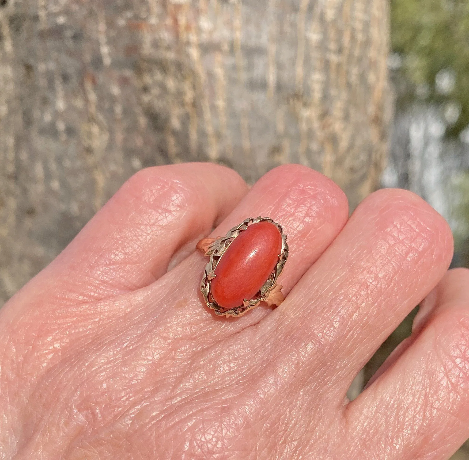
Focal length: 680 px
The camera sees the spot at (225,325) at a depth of 0.133 meters.
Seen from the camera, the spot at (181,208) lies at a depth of 0.138 meters.
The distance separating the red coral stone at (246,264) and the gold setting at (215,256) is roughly 0.007 meters.
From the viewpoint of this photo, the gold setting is 0.127 meters away.
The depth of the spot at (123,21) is 0.171 meters.
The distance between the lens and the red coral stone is 0.124 meters.
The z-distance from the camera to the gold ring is 0.124 meters.
